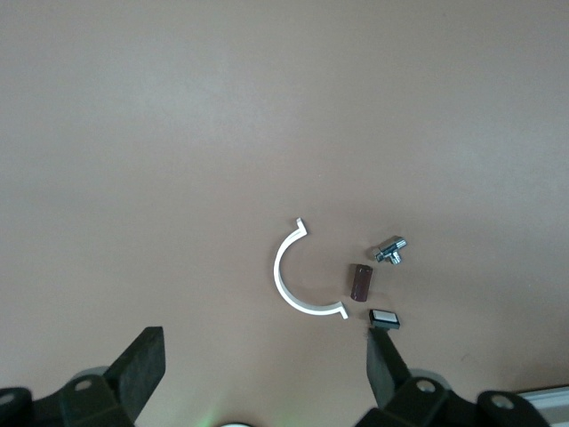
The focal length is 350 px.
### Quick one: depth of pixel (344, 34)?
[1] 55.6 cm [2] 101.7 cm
1

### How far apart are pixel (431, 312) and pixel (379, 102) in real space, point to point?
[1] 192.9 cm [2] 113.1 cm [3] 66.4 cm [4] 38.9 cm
4

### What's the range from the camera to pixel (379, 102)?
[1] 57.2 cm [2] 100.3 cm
1

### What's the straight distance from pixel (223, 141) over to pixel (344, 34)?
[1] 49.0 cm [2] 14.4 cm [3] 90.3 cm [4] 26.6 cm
4

